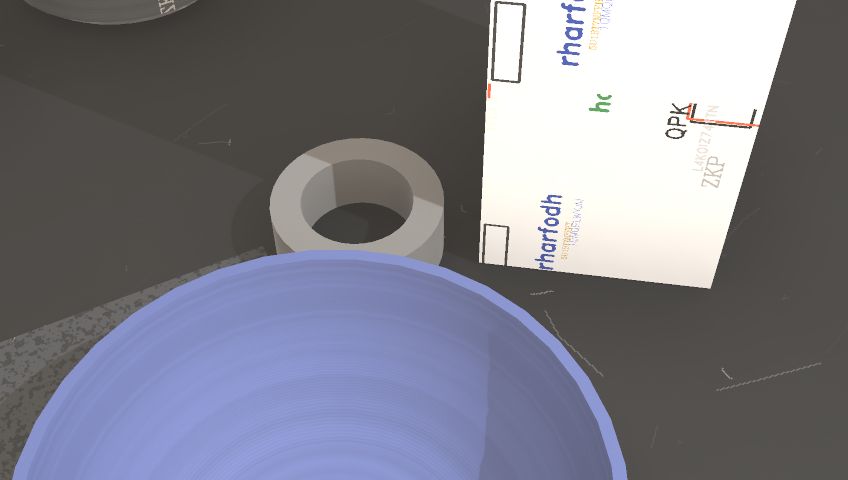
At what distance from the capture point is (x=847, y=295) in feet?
1.087

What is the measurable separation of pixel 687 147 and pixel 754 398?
0.233 feet

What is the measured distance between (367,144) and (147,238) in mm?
71

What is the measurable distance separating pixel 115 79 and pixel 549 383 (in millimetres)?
200

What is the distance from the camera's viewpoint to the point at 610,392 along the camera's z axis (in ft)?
1.022

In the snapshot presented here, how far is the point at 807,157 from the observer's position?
0.366 m

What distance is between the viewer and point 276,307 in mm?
289

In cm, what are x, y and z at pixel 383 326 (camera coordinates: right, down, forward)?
(-1.0, 2.2, 29.2)

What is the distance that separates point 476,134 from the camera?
37.3cm

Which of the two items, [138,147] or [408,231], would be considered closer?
[408,231]

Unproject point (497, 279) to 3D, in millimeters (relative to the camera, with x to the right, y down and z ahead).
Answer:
(21, 11, 336)

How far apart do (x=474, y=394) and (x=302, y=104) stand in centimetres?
13.7

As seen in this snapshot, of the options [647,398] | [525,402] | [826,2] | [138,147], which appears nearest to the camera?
[525,402]

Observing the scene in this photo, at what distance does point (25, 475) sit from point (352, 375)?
0.084 metres

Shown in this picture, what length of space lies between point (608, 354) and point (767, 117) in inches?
4.33

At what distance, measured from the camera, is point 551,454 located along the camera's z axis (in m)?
0.270

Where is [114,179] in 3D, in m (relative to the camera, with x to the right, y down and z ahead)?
(-0.096, -0.019, 0.362)

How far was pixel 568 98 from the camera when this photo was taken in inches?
11.21

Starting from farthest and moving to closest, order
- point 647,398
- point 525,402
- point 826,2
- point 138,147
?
point 826,2
point 138,147
point 647,398
point 525,402

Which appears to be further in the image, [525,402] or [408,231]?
[408,231]

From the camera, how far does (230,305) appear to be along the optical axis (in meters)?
0.284

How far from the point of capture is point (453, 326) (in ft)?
0.933

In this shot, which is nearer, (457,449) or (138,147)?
(457,449)
